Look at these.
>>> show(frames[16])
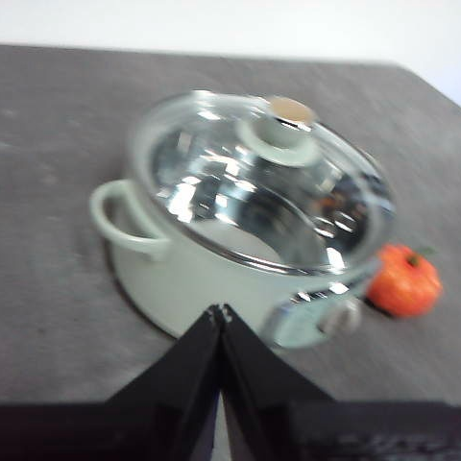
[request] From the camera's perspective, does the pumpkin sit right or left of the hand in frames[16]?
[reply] Right.
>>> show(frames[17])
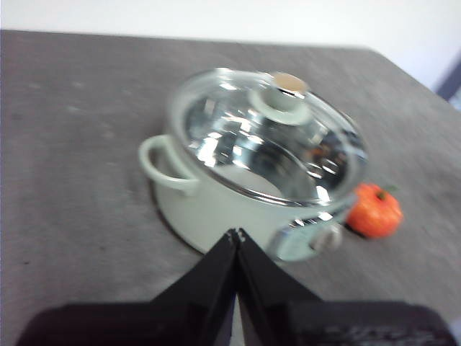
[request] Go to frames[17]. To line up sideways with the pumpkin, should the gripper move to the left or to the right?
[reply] Right.
